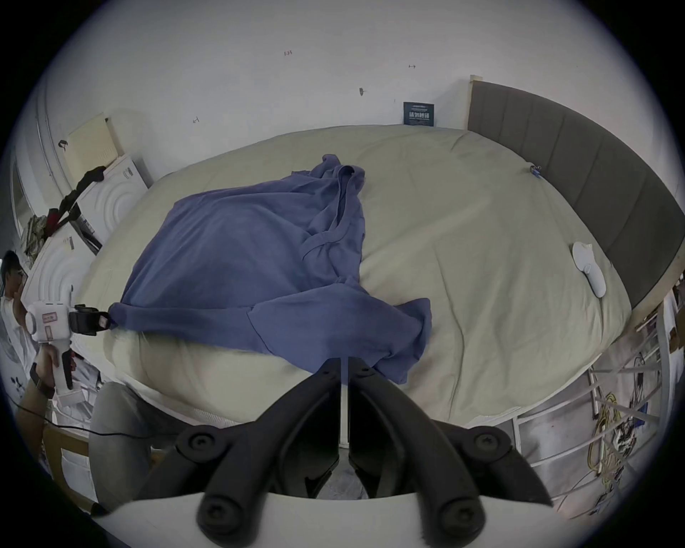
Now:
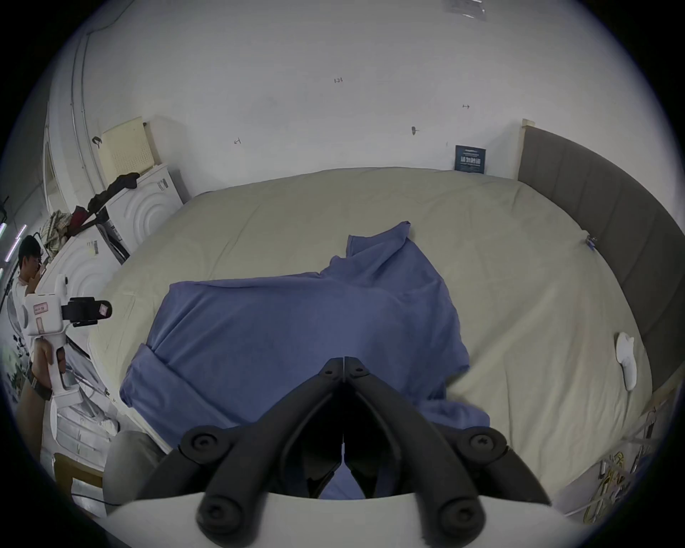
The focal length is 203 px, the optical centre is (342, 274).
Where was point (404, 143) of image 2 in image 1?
[353, 104]
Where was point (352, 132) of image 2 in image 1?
[302, 99]
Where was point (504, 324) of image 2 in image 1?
[433, 222]
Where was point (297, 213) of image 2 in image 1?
[251, 169]
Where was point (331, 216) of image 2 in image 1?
[280, 166]
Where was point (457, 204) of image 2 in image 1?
[396, 145]
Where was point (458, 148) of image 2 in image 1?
[406, 104]
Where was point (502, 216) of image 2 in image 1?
[440, 151]
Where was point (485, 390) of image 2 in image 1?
[418, 272]
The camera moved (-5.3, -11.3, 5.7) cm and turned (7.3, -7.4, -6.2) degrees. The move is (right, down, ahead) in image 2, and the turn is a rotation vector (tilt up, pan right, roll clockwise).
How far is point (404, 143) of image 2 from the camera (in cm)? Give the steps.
Same point in image 1: (353, 104)
Lens distortion: too large to triangulate
Depth by eye ≈ 84.3 cm
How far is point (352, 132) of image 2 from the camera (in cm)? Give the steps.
Same point in image 1: (302, 99)
Lens distortion: too large to triangulate
Depth by eye ≈ 84.9 cm
